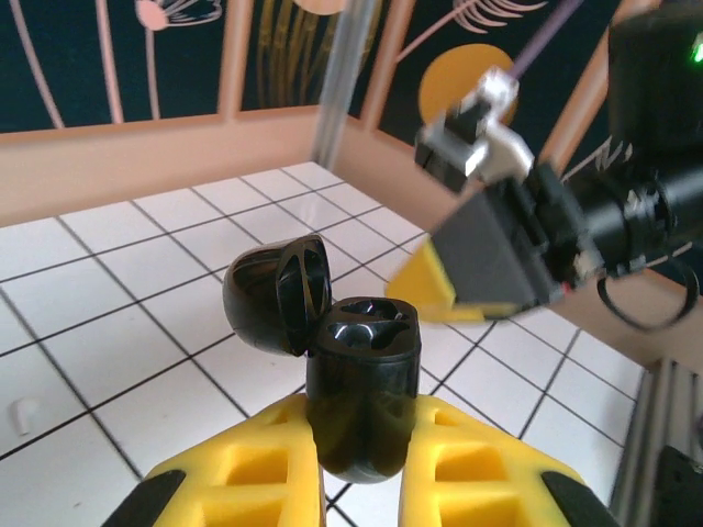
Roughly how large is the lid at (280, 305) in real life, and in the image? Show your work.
Real size: about 2.1 cm
Edge pixels: (267, 244), (292, 355)
Size in pixels = sqrt((292 - 267)^2 + (355 - 244)^2) = 114 px
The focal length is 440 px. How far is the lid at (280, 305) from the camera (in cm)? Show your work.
Depth = focal length * real size / size in pixels = 440 * 2.1 / 114 = 8.1 cm
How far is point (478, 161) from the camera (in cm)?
25.5
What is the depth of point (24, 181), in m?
0.525
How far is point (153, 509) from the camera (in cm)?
5.6
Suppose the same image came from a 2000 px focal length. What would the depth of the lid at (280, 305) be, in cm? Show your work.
Depth = focal length * real size / size in pixels = 2000 * 2.1 / 114 = 36.8 cm
